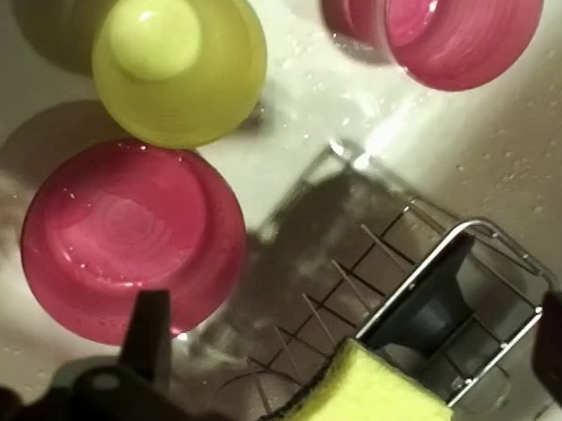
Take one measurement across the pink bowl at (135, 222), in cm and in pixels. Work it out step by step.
True size ≈ 12.4 cm
Edges: (21, 259), (243, 219)
Apparent size = √((243 − 21)² + (259 − 219)²) = 226 px
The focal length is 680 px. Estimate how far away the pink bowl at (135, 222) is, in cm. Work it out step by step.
Depth = focal length × true size / apparent size = 680 × 12.4 / 226 = 37.3 cm
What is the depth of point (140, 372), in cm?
12.5
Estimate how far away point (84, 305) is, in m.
0.391
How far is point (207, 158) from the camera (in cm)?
40.0
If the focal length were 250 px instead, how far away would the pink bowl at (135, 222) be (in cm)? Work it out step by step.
Depth = focal length × true size / apparent size = 250 × 12.4 / 226 = 13.7 cm
